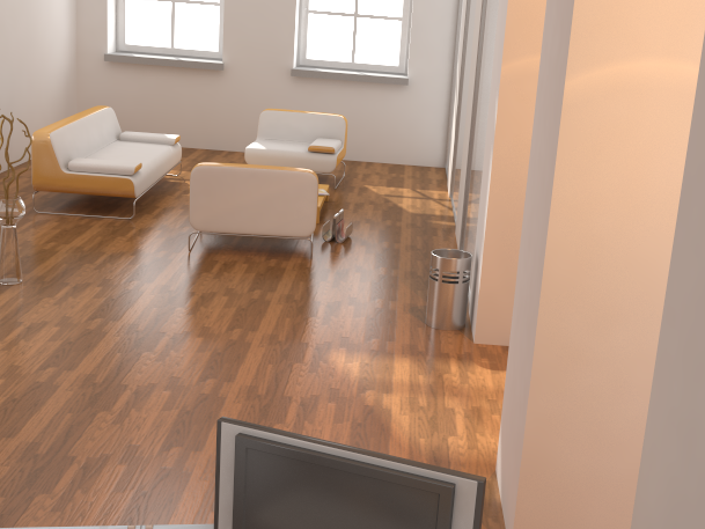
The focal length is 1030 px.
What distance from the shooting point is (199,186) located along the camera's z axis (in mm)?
7421

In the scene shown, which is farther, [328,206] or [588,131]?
[328,206]

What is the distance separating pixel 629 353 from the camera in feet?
11.5

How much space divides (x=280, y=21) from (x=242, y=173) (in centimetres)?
474

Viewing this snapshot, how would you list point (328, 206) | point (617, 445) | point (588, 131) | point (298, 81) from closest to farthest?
point (588, 131) → point (617, 445) → point (328, 206) → point (298, 81)

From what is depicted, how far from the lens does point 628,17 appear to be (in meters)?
3.22

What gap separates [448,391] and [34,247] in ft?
11.9

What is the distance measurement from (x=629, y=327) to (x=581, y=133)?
693mm

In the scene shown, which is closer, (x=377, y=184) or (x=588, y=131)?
(x=588, y=131)

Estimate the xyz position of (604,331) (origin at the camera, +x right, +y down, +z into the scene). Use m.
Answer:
(0.87, 0.23, 3.49)

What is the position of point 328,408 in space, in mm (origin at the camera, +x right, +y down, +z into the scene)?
(-115, 692, 4959)

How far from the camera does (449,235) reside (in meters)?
8.65

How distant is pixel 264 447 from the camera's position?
1888 mm

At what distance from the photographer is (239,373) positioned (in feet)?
17.5

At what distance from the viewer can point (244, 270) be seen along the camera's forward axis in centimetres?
722

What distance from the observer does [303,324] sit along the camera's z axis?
20.2ft

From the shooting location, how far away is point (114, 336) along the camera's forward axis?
577cm

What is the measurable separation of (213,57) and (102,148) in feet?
10.1

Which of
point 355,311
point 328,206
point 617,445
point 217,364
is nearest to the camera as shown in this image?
point 617,445

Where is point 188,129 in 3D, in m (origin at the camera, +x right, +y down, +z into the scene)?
(-1.89, -1.57, 12.04)

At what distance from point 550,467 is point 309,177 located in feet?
13.6

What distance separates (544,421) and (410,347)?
2301 mm

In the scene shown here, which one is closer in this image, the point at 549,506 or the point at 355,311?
the point at 549,506
